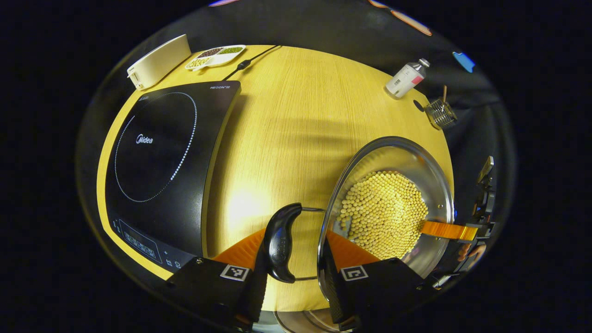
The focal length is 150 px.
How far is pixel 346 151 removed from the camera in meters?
0.222

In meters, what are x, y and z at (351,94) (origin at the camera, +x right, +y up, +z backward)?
(0.113, 0.176, -0.253)

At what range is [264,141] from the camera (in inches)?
8.17

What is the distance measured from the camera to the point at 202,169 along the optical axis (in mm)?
147

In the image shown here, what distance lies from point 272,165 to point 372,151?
0.433ft

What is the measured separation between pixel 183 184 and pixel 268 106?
0.185m

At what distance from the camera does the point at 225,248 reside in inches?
6.55

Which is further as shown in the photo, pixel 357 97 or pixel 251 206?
pixel 357 97

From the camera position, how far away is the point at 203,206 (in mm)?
142

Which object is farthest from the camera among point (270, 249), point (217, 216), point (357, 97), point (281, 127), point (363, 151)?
point (357, 97)

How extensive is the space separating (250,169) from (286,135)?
7.6 centimetres

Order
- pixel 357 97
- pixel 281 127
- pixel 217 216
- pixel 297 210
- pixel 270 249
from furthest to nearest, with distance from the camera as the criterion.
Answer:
1. pixel 357 97
2. pixel 281 127
3. pixel 217 216
4. pixel 297 210
5. pixel 270 249

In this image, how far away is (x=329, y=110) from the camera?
23.6cm

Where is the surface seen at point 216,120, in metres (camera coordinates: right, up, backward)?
(-0.104, 0.073, -0.161)

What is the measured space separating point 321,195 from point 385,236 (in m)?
0.125

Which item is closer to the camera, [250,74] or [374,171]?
[374,171]

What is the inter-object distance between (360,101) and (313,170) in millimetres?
198

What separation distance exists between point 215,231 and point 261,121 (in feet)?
0.656

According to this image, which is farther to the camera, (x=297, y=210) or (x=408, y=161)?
(x=408, y=161)

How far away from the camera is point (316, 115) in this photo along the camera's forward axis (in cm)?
23.0

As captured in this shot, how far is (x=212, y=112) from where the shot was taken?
0.162m

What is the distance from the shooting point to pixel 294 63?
25.8 centimetres

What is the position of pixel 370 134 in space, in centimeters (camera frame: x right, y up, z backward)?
(13.3, 7.2, -23.7)
